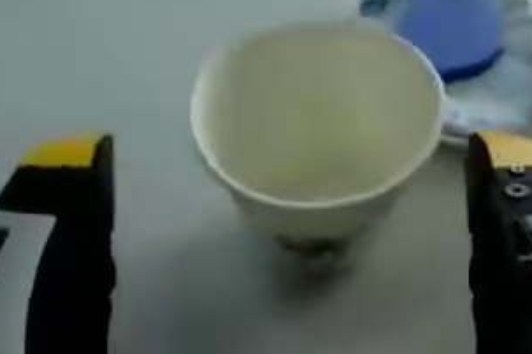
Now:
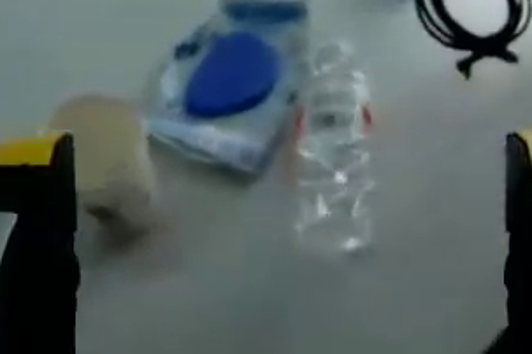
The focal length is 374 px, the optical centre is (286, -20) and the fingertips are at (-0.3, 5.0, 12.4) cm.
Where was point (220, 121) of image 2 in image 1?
[452, 89]
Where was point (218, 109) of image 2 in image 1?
[447, 74]
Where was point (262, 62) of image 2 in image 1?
[482, 17]
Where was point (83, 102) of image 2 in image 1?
[272, 40]
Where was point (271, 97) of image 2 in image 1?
[505, 58]
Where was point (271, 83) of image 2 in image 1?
[500, 42]
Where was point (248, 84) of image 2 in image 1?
[478, 43]
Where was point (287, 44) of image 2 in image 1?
out of view
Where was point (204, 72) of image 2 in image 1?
[410, 30]
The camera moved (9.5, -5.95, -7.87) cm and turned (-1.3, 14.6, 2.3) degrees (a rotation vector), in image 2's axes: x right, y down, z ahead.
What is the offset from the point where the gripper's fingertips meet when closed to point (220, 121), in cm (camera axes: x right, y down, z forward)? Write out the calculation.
Same point in image 1: (452, 89)
Lens distortion: too large to triangulate
Depth ≈ 27.9 cm
Right of the camera ≈ -5.3 cm
Down from the camera ≈ 11.3 cm
Offset = (right, down, depth) - fingertips = (-5.3, 11.3, 27.9) - (-0.3, 5.0, 12.4) = (-5.0, 6.3, 15.5) cm
Between the fingers? no
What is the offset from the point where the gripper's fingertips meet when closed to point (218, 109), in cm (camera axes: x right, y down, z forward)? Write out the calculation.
Same point in image 1: (447, 74)
Lens distortion: too large to triangulate
Depth ≈ 28.5 cm
Right of the camera ≈ -5.5 cm
Down from the camera ≈ 10.4 cm
Offset = (right, down, depth) - fingertips = (-5.5, 10.4, 28.5) - (-0.3, 5.0, 12.4) = (-5.2, 5.4, 16.1) cm
Between the fingers? no
